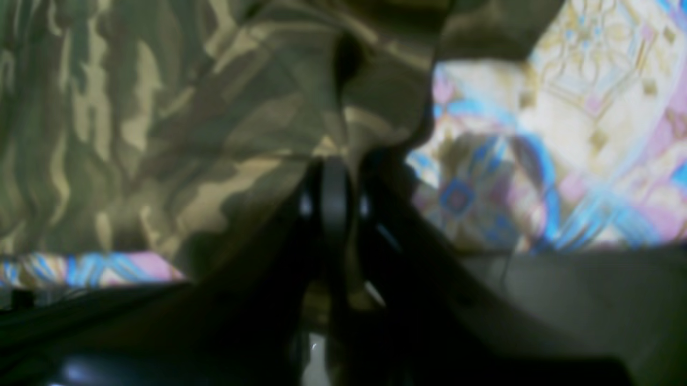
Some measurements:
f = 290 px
- What's the camera's distance to the point at 597,208 in cm? Digits only.
= 12.8
- Quick one: depth of the point at 514,138 in cm? Digits only.
= 12.6
- Based on this photo, what's the distance between the point at 553,190 and the point at 597,208 in cm? Digits only.
= 2.1
- Looking at this photo, what's the depth of the point at 627,182 in cm? Digits only.
= 12.6
- What's the depth of the point at 497,165 in this frame in cm? Digits only.
= 12.4
